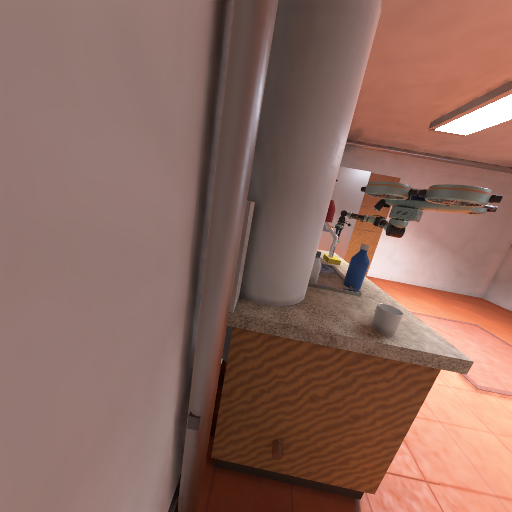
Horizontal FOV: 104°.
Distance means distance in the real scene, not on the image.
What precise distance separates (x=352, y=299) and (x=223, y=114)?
3.362 feet

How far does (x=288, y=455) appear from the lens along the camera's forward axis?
95.1 cm

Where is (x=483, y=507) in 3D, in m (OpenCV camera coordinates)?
(1.228, 1.357, 1.063)

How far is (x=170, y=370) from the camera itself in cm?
52.5

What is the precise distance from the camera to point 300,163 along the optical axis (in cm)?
69.5

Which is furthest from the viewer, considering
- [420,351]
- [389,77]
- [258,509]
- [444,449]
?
[389,77]

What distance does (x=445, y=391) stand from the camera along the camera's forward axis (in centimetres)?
180.5

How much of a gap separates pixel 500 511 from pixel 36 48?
7.563 feet

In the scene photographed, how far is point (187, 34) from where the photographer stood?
31.2 cm

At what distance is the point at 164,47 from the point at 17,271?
320 mm

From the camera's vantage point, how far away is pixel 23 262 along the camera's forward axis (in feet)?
0.506

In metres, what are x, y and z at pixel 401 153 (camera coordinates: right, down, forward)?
(3.102, -2.185, 4.199)

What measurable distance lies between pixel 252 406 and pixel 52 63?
111.8 cm

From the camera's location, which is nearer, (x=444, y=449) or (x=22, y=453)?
(x=22, y=453)

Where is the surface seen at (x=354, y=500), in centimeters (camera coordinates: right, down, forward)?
(50.0, 124.1, 100.0)

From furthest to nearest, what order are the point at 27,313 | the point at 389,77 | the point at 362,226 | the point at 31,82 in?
1. the point at 362,226
2. the point at 389,77
3. the point at 27,313
4. the point at 31,82

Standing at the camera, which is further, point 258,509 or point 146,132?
point 258,509

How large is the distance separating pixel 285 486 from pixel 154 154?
5.037 feet

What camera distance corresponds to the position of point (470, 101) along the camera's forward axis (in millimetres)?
2465

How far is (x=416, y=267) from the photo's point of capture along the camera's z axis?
16.291ft

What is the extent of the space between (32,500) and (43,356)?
15.9 cm

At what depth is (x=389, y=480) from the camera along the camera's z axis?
43.45 inches
